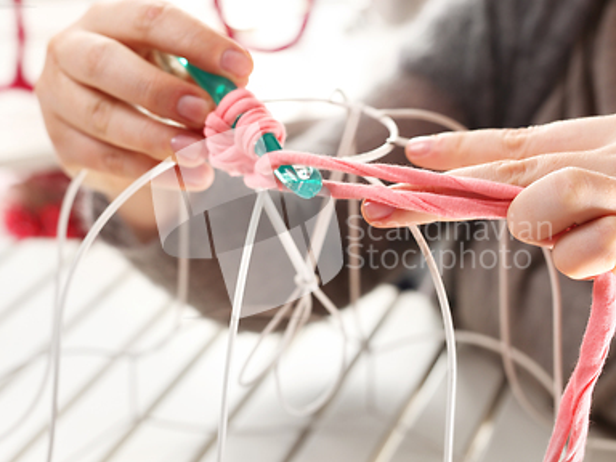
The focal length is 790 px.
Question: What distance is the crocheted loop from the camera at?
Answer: About 35.4 cm

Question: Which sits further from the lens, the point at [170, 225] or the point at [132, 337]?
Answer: The point at [132, 337]

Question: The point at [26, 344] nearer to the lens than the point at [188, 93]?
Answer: No

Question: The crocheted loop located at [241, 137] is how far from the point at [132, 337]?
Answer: About 22.8 cm

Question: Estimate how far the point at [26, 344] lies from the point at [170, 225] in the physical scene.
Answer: About 19.5 cm

